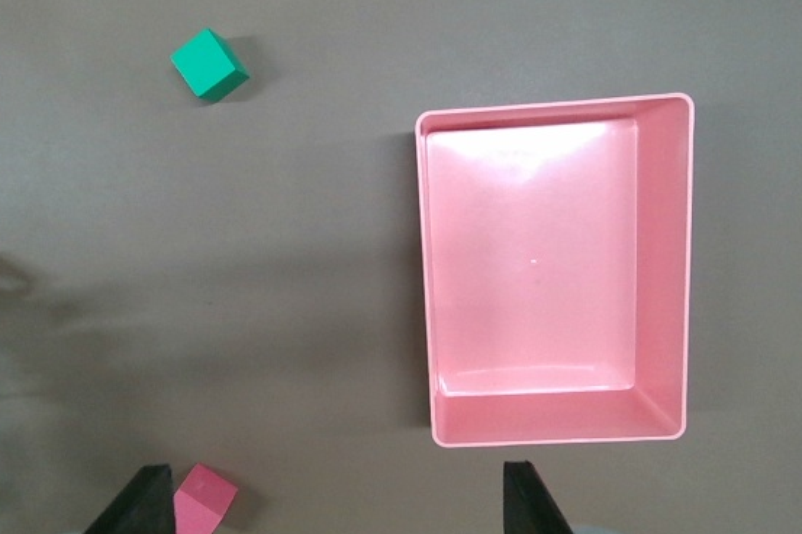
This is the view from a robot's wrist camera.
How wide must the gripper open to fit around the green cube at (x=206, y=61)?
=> 5.4 cm
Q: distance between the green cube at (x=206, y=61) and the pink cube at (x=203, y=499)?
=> 47.9 cm
